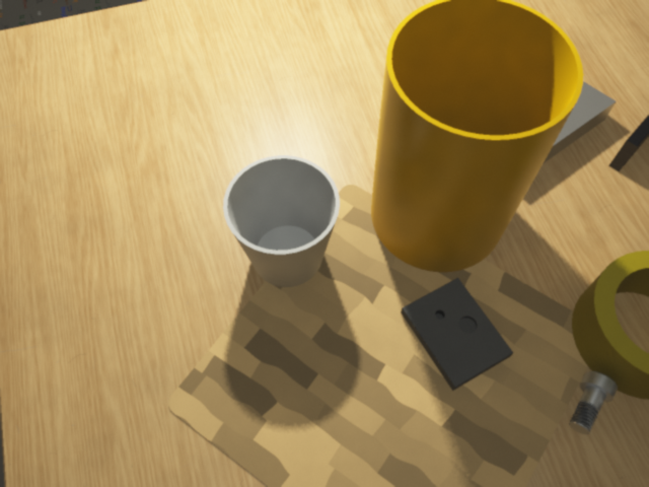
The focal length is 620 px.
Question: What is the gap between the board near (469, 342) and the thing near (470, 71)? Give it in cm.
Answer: 1.0 centimetres

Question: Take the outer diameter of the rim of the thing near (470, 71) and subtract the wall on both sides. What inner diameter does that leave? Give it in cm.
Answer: 11.8 centimetres

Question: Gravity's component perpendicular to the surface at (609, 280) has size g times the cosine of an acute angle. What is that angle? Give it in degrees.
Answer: 0 degrees

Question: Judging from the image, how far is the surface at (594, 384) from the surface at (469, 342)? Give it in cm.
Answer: 9.6 centimetres

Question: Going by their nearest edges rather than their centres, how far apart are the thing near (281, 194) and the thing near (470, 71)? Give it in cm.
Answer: 3.6 centimetres

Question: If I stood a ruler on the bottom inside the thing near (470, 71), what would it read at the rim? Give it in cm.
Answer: 18.4 centimetres

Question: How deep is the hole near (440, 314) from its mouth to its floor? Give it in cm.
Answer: 0.8 centimetres

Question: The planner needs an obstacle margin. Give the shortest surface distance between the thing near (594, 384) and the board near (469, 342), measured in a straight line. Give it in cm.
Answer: 5.3 centimetres

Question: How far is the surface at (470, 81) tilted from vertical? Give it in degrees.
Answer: 1 degree

